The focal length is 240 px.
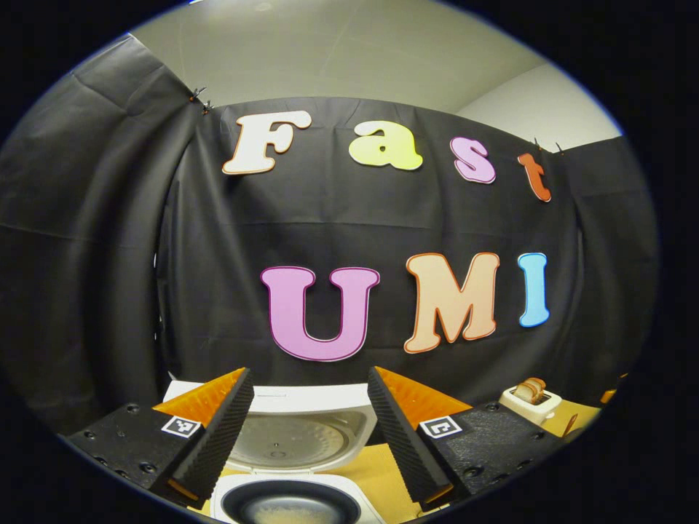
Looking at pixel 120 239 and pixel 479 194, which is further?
pixel 479 194

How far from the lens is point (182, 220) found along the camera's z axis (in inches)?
19.64

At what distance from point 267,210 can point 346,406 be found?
57.6 centimetres

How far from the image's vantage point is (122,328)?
0.31 m

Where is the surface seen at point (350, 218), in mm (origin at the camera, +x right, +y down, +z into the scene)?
(5, -131, 611)

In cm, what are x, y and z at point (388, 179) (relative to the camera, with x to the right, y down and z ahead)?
(12.0, -27.1, 63.5)

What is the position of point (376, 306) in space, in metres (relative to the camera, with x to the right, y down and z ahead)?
(0.072, 0.127, 0.587)

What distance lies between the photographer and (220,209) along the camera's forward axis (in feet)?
1.91

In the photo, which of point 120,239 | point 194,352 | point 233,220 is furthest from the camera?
point 233,220

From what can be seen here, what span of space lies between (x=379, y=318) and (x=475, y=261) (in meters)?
0.34

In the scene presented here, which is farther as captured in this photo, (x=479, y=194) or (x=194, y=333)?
(x=479, y=194)

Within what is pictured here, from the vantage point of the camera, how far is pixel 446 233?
24.63 inches

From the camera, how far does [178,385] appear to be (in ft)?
0.52

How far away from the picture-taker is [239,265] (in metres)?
0.57

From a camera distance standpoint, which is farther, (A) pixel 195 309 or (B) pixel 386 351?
(B) pixel 386 351

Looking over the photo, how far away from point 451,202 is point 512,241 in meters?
0.28

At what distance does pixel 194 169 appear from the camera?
560 mm

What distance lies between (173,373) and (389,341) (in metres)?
0.61

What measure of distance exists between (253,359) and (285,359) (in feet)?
0.28

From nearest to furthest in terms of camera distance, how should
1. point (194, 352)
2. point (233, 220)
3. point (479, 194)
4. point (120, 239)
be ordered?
point (120, 239) → point (194, 352) → point (233, 220) → point (479, 194)

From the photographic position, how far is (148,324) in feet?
1.25

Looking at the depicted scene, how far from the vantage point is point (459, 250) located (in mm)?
623

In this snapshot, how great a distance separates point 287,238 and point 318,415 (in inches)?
19.92
